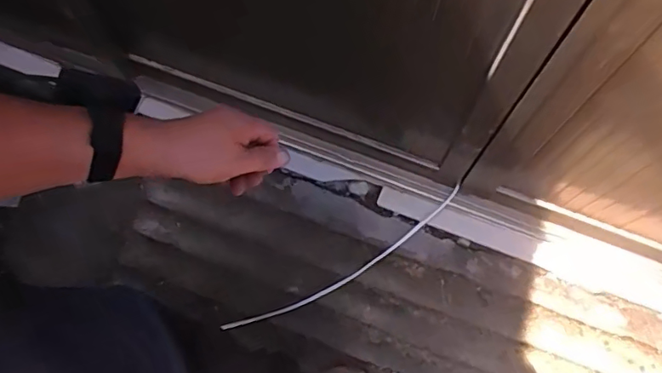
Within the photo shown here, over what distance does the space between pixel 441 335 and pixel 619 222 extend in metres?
0.42

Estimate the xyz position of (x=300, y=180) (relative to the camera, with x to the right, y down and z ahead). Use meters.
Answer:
(-0.067, -0.014, 1.149)

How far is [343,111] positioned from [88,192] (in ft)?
2.42

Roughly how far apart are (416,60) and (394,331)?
734mm

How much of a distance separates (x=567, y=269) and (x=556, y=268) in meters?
0.02

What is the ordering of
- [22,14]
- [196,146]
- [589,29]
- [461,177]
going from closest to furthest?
[196,146] → [589,29] → [461,177] → [22,14]

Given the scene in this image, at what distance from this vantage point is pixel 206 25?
131.0 centimetres

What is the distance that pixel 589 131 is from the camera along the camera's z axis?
81.4 centimetres

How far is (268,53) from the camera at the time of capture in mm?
1412

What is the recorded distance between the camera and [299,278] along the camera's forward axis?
1.15 metres

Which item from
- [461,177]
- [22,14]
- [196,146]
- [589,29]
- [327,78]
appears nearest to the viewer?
[196,146]

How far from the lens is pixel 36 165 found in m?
0.42

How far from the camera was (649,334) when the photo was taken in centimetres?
106.1

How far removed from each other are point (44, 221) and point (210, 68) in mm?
565

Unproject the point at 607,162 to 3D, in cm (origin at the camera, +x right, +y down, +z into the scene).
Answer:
(46.1, -4.0, 86.6)

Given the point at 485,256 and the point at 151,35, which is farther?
the point at 151,35

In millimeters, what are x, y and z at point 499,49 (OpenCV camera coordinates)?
(227, -183, 696)

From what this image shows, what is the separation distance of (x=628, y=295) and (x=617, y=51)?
0.64 meters

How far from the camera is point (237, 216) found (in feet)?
3.84

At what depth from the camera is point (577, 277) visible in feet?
3.52

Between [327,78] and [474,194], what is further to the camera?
[327,78]

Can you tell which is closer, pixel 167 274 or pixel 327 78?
pixel 167 274

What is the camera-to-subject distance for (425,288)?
1124mm
